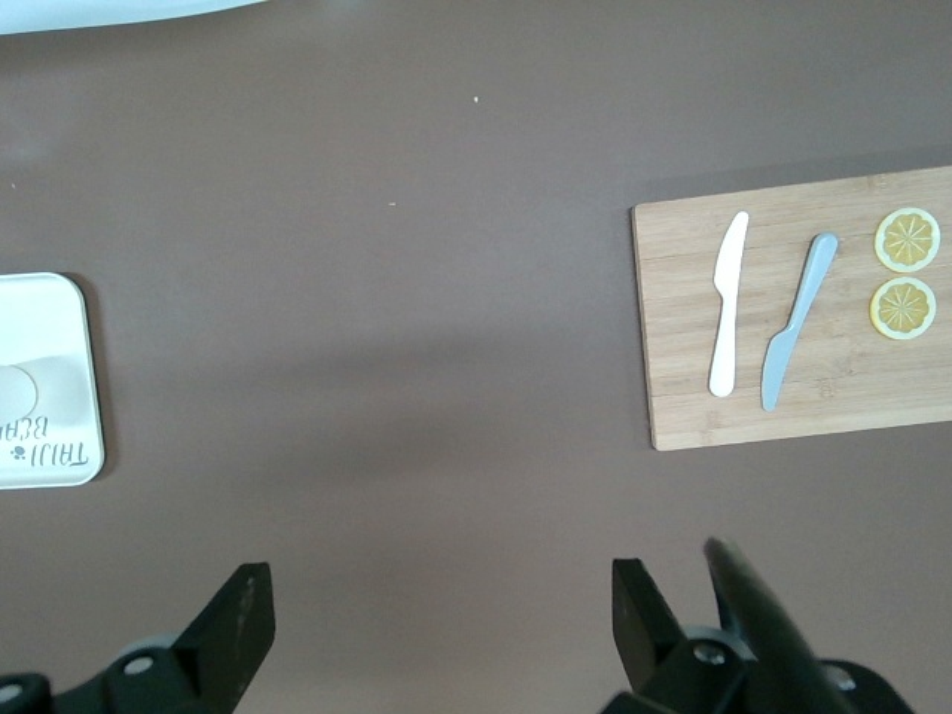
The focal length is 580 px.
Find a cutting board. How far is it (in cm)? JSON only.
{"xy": [854, 378], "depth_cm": 54.9}
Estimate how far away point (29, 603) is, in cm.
62.1
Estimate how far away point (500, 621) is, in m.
0.60
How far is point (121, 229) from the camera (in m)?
0.57
